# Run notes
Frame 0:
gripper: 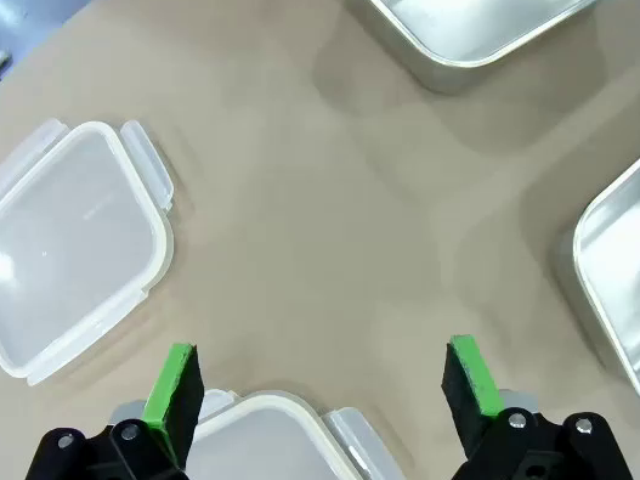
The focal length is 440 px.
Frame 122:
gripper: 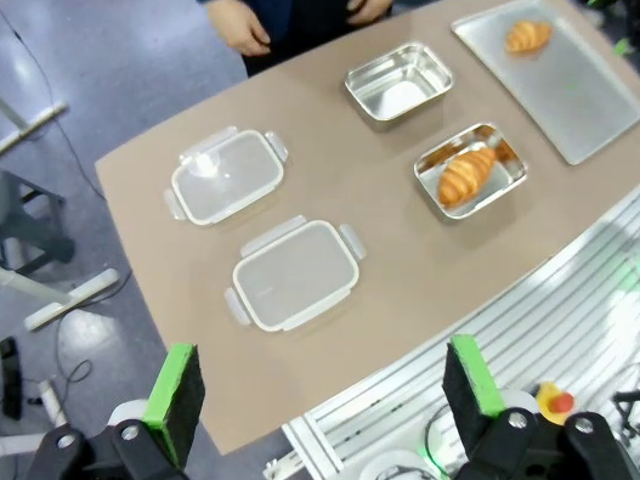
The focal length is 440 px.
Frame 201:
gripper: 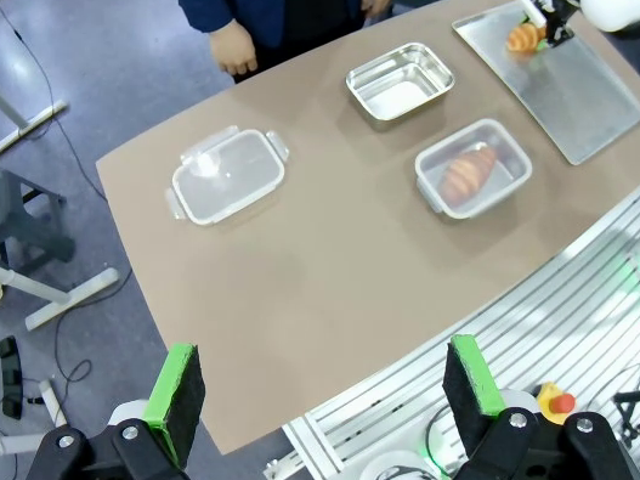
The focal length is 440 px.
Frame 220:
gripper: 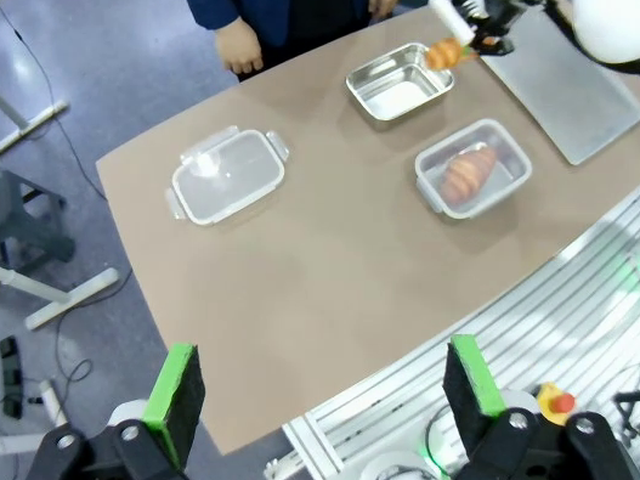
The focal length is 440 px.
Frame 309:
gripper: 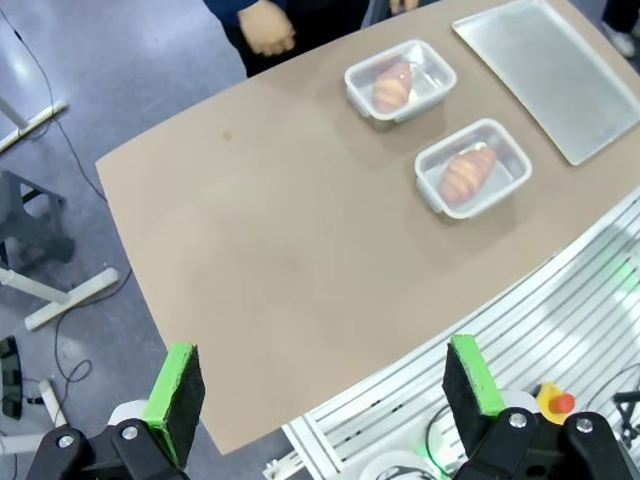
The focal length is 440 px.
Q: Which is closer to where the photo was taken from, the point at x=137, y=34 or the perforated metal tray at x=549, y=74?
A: The perforated metal tray at x=549, y=74.
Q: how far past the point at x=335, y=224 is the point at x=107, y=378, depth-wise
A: Roughly 78.4 cm.
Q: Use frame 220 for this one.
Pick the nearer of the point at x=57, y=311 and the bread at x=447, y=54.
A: The bread at x=447, y=54.
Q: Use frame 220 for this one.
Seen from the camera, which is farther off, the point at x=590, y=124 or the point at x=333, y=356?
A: The point at x=590, y=124.
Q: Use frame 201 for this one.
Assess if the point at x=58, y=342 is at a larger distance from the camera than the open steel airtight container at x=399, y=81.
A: Yep.
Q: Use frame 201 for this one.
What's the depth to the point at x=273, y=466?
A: Roughly 132.8 cm.
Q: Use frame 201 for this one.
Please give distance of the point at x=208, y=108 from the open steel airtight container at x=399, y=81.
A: Roughly 38.2 cm.
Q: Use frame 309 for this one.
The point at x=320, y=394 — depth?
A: Roughly 64.9 cm.
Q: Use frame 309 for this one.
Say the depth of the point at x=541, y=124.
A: Roughly 78.1 cm.
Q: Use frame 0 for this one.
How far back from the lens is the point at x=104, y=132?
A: Roughly 27.1 cm.
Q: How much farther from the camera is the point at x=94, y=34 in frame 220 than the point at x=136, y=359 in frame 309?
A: 51.2 cm.
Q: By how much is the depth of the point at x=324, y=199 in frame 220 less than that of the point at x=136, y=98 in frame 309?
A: 114.5 cm.
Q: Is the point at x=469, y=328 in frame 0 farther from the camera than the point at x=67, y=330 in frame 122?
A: Nope.
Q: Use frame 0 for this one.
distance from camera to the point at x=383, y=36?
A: Roughly 24.8 cm.
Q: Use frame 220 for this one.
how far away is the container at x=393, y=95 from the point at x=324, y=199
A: Roughly 25.8 cm.
